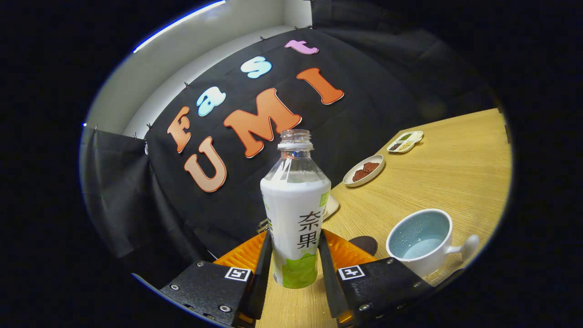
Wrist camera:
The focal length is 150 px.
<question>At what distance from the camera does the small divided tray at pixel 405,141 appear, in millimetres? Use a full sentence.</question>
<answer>Looking through the camera, the small divided tray at pixel 405,141 is about 480 millimetres away.</answer>
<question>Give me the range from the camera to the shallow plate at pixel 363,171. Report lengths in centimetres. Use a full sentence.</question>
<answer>The shallow plate at pixel 363,171 sits 52.0 centimetres from the camera.</answer>
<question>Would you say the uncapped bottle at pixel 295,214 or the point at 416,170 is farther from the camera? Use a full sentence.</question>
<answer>For the uncapped bottle at pixel 295,214 versus the point at 416,170, the deeper object is the point at 416,170.</answer>
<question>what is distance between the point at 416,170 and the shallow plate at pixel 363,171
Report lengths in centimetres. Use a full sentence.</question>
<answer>Measured in 3D, the distance from the point at 416,170 to the shallow plate at pixel 363,171 is 21.7 centimetres.</answer>
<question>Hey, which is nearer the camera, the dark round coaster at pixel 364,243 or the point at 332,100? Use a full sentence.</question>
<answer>In the comparison between the dark round coaster at pixel 364,243 and the point at 332,100, the closer to the camera is the dark round coaster at pixel 364,243.</answer>
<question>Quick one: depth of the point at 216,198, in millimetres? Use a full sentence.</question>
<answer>Seen from the camera, the point at 216,198 lies at a depth of 741 millimetres.</answer>
